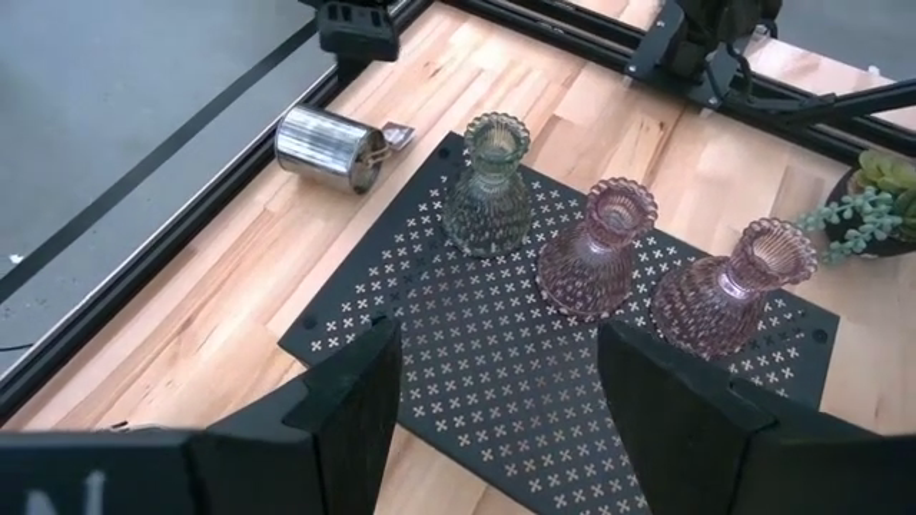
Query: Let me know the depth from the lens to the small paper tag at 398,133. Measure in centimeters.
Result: approximately 55.9 centimeters
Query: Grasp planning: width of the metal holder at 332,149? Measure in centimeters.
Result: approximately 7.1 centimeters
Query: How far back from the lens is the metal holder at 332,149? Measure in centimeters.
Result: approximately 47.1 centimeters
